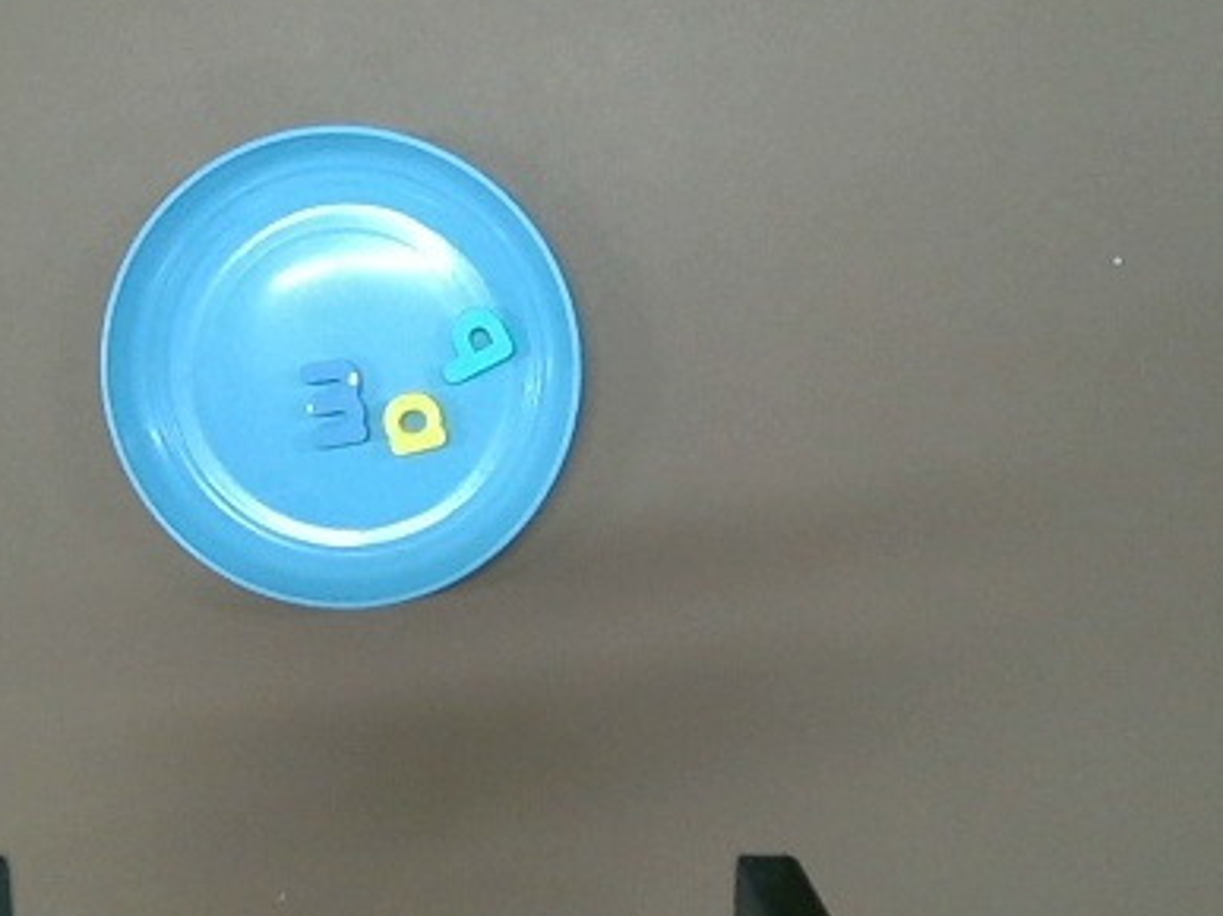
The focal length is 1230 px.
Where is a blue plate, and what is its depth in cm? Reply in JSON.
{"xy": [342, 326], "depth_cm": 51.6}
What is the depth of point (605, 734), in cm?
53.8
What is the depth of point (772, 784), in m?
0.54
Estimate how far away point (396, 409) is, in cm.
51.5
